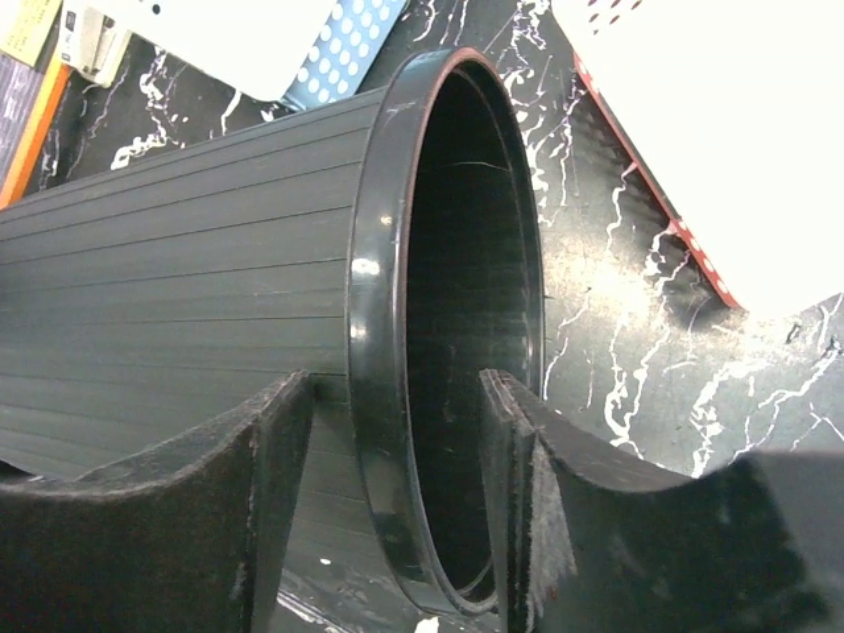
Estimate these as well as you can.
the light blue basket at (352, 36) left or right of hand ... left
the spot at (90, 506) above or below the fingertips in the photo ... below
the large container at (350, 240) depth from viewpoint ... 130 mm
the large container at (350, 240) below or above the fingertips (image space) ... above
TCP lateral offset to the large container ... left 10 mm
